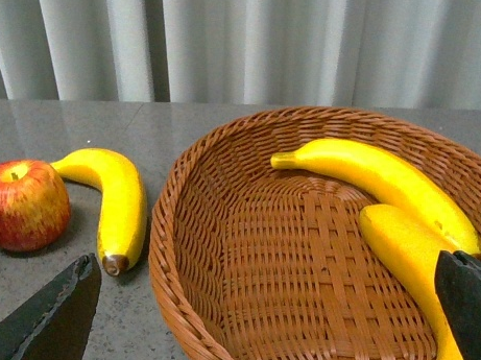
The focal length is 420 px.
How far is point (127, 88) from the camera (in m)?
0.640
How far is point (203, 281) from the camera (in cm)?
28.0
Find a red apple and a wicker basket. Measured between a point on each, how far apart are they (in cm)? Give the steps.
Red apple: pixel (20, 206), depth ≈ 31.2 cm
Wicker basket: pixel (275, 297), depth ≈ 28.2 cm
Gap in the image plane ≈ 19.8 cm
Depth gap = 31.2 - 28.2 = 3.0 cm
Straight-line distance = √(gap in the image plane² + depth gap²) = √(19.8² + 3.0²) = 20.0 cm
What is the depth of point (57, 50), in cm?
61.4
